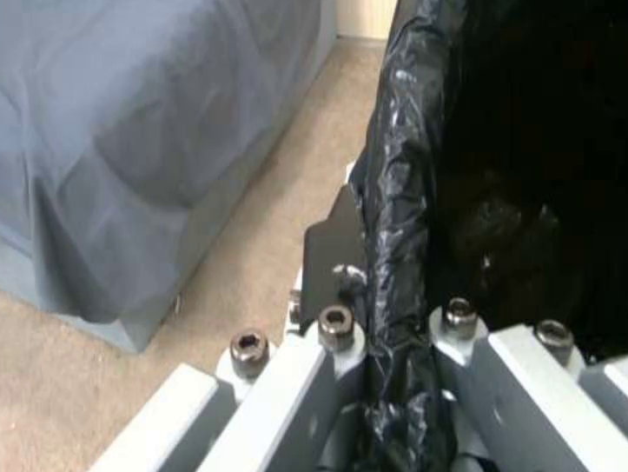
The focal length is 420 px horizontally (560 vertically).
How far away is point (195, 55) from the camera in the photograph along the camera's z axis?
541mm

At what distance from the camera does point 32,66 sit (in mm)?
498

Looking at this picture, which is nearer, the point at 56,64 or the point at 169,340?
the point at 56,64

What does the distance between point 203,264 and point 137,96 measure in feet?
0.867

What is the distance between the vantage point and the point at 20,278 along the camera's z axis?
0.596 meters

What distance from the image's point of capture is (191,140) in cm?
54.8

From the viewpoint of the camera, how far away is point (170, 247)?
19.48 inches

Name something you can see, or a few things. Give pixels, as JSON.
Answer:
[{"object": "black liner bag", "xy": [404, 267]}]

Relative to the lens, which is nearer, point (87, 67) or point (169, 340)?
point (87, 67)

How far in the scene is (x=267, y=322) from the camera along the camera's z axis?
0.609 metres

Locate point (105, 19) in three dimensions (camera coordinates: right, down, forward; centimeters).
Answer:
(-27.2, -21.2, 56.0)

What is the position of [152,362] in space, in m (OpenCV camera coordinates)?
(-0.221, 0.131, 0.597)

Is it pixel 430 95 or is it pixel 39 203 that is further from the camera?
pixel 39 203

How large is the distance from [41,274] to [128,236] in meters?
0.087

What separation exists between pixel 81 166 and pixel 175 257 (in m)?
0.126

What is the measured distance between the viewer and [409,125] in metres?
0.115

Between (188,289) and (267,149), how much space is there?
26.4 cm

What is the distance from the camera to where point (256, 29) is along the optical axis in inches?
25.54
